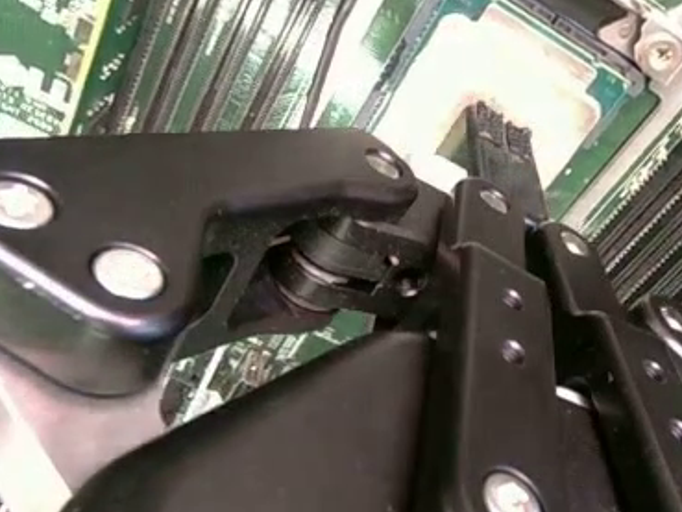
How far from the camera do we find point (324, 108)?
0.586 ft

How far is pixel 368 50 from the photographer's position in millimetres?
169

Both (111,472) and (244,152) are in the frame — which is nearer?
(111,472)

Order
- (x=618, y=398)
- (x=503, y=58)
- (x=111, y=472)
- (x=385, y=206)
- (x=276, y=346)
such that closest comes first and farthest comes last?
(x=111, y=472) → (x=618, y=398) → (x=385, y=206) → (x=503, y=58) → (x=276, y=346)

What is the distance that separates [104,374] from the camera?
7.5cm

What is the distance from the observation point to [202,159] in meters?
0.099

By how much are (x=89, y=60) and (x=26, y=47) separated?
4.8 cm

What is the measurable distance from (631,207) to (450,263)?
9.6 centimetres

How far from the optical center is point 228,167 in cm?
10.0

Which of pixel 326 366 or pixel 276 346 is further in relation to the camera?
pixel 276 346

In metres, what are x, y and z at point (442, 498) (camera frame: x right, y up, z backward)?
(0.009, -0.022, -0.065)

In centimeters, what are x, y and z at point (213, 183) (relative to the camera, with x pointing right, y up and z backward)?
(-1.6, 0.9, -9.5)

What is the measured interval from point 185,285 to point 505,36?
0.347ft

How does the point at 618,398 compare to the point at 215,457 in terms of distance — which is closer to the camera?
the point at 215,457

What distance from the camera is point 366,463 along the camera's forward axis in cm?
7.3

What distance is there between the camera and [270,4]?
16.6cm

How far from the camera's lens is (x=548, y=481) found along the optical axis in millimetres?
70

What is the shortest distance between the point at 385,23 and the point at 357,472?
11.9cm

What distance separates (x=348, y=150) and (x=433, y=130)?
5.9cm

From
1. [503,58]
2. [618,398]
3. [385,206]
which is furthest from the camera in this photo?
[503,58]

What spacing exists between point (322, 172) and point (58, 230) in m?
0.042

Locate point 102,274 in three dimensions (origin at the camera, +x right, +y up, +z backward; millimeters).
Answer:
(-23, -2, -74)

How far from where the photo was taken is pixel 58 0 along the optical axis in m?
0.176
